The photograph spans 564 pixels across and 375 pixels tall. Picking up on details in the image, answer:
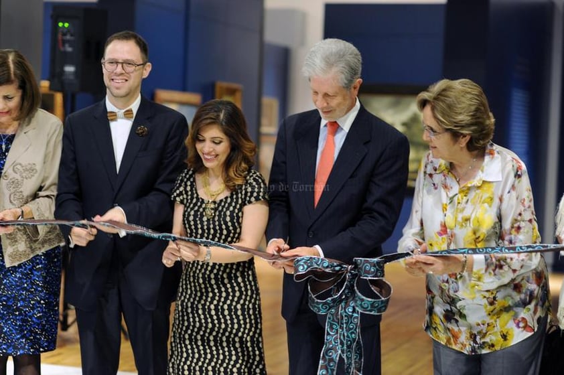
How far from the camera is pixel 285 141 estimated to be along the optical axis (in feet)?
11.3

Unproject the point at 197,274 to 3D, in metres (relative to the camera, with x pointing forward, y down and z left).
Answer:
(3.51, 0.36, 0.35)

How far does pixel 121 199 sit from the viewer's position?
11.8 ft

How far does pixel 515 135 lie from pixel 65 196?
696 cm

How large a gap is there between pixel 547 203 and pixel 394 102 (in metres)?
2.69

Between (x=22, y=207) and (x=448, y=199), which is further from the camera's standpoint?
(x=22, y=207)

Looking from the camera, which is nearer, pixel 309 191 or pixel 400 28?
pixel 309 191

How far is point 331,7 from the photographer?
1270 centimetres

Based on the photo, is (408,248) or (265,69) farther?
(265,69)

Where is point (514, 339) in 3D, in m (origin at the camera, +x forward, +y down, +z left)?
(2.97, 0.54, -0.82)

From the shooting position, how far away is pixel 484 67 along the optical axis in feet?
23.9

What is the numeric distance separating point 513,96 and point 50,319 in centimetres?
662

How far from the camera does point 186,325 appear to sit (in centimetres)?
352

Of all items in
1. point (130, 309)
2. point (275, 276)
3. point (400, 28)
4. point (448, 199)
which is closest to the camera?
point (448, 199)

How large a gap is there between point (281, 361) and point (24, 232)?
9.45 feet

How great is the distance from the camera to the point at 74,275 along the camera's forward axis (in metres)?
3.66

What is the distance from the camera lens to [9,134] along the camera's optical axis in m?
3.77

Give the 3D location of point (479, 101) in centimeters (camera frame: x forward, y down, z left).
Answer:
(293, -30, -69)

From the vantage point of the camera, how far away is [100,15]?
7.58 m

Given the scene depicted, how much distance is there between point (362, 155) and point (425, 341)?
13.6 feet

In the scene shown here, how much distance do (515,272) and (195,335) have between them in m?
1.34

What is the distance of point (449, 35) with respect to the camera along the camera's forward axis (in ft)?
24.0

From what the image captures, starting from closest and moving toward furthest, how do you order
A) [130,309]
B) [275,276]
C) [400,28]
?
1. [130,309]
2. [275,276]
3. [400,28]
